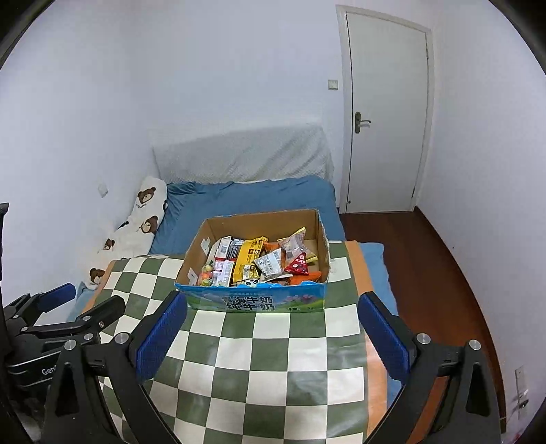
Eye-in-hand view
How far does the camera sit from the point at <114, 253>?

about 107.3 centimeters

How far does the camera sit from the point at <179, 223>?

about 141.7 centimeters

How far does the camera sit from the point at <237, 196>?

about 161.5 centimeters

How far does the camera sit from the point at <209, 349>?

about 40.1 centimeters

